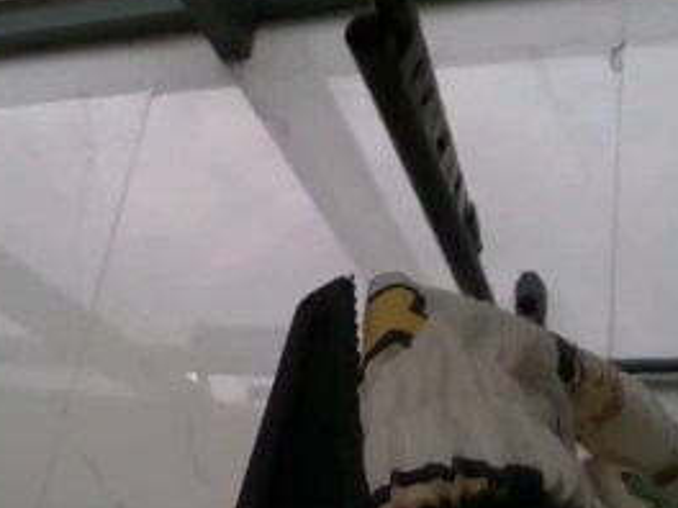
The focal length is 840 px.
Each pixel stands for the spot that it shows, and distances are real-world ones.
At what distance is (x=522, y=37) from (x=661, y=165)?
11.60 inches

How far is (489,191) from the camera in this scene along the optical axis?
3.922 ft

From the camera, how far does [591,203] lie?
45.11 inches

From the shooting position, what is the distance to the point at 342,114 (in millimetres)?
1325

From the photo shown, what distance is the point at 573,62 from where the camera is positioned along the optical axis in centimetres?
124.2

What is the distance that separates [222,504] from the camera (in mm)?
1091

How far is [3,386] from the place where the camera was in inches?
50.68

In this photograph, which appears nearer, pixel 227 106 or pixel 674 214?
pixel 674 214

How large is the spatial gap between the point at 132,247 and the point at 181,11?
0.435 m

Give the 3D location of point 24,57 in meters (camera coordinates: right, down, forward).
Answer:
(-0.609, -0.377, 1.603)

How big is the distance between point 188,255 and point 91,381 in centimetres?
24.5

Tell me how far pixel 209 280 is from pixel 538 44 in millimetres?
599

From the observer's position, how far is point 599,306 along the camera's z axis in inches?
42.61

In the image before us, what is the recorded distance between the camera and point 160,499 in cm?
112.4

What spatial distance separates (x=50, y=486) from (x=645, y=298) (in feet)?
2.840

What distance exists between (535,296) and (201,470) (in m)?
0.505

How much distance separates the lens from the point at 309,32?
141.5 centimetres

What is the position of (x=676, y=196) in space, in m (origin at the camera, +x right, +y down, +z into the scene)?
(0.435, -0.072, 1.118)

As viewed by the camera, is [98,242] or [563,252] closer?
[563,252]

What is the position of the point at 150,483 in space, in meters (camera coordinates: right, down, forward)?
(-0.268, 0.326, 1.140)
